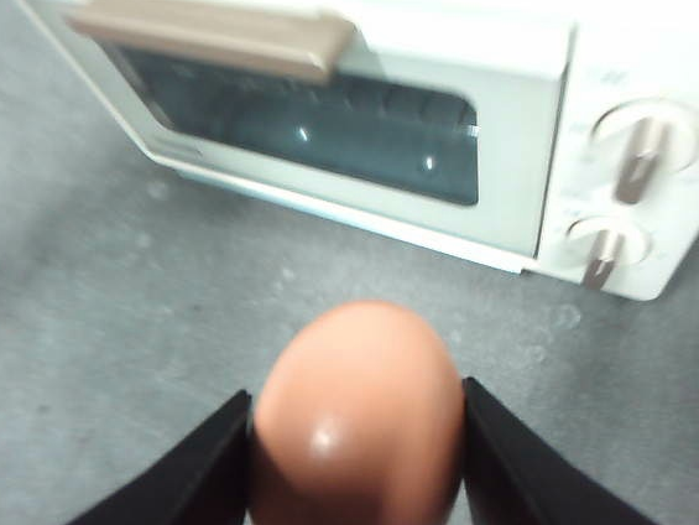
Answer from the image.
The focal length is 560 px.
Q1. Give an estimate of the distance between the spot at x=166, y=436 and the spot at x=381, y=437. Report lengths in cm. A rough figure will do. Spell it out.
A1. thirty centimetres

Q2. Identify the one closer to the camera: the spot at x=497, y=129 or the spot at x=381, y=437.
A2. the spot at x=381, y=437

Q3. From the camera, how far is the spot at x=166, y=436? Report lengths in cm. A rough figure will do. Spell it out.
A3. thirty-six centimetres

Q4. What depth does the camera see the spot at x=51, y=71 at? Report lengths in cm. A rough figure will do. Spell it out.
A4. fifty-six centimetres

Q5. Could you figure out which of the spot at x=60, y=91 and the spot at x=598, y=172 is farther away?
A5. the spot at x=60, y=91

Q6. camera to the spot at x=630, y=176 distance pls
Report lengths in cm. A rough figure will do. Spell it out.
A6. twenty centimetres

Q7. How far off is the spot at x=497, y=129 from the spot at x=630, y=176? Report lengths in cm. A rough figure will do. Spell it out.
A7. six centimetres

